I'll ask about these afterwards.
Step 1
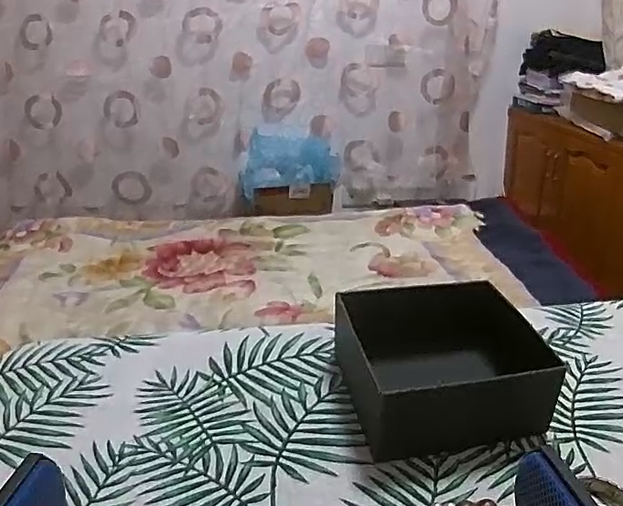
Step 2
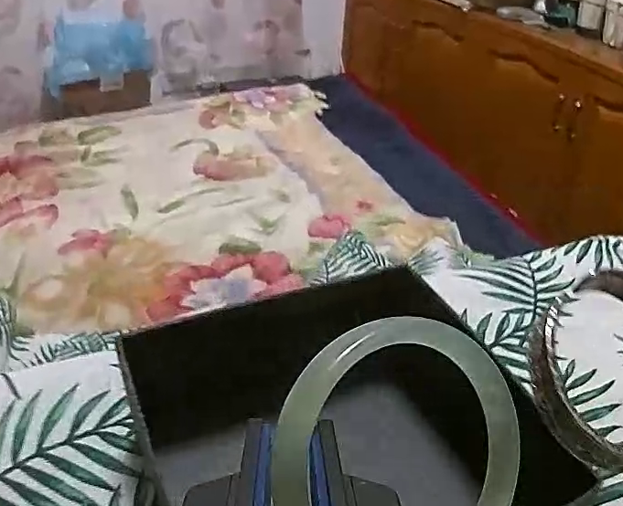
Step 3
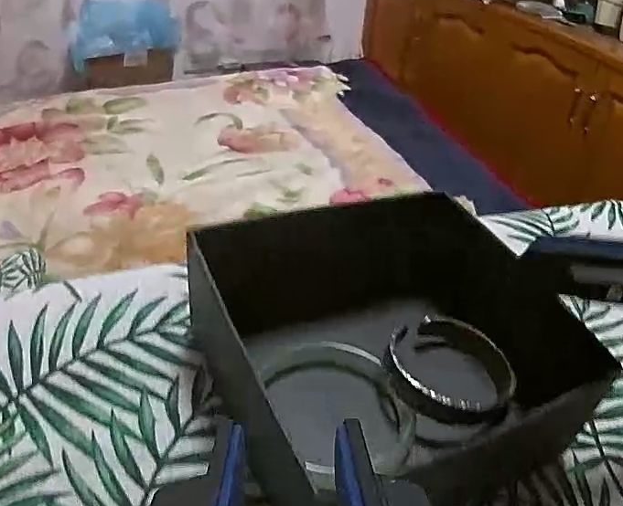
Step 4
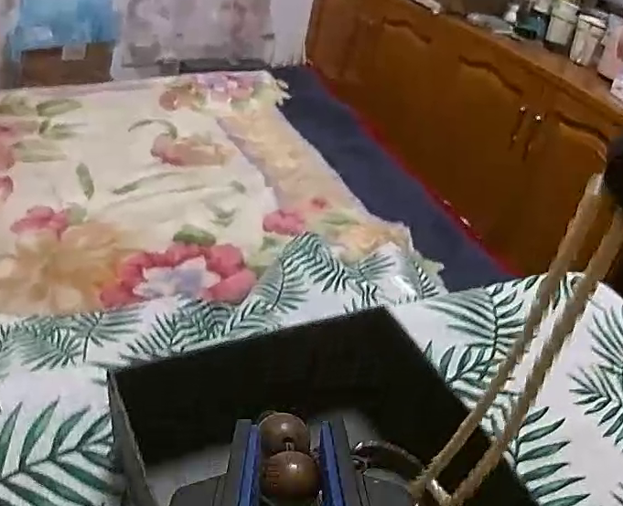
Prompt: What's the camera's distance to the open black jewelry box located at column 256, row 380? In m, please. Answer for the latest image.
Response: The open black jewelry box located at column 256, row 380 sits about 0.23 metres away.

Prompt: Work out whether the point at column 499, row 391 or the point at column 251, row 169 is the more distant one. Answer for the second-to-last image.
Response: I'd go with the point at column 251, row 169.

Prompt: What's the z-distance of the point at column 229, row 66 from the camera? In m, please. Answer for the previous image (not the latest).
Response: 2.04 metres or so.

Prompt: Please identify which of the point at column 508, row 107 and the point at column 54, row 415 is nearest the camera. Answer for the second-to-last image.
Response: The nearer one is the point at column 54, row 415.

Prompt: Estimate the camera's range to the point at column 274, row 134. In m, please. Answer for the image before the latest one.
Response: About 1.13 metres.

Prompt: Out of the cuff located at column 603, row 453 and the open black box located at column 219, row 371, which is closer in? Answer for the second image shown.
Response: The cuff is closer to the camera.

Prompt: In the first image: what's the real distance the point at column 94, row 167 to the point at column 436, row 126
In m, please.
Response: About 1.40 metres apart.

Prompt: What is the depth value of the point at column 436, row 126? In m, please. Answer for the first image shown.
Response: Estimated at 2.28 metres.

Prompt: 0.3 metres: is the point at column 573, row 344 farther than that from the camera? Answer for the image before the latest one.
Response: no

